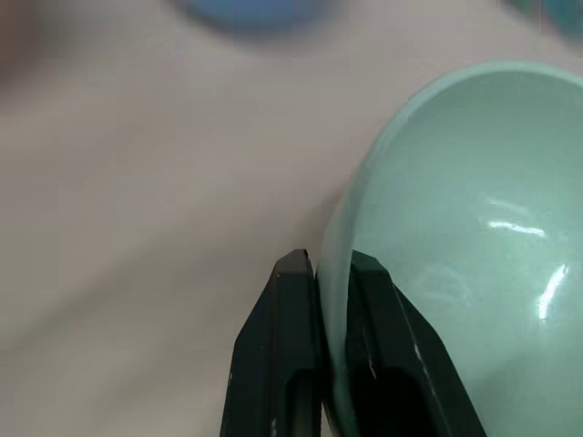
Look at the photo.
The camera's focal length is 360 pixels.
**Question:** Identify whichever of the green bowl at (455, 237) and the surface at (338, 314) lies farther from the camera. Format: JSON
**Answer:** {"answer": "green bowl at (455, 237)"}

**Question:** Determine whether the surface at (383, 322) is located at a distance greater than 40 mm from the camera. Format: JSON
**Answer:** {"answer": true}

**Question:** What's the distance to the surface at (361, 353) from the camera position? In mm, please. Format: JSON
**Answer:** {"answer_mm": 62}

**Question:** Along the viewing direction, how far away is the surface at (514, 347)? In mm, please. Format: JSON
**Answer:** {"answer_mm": 131}

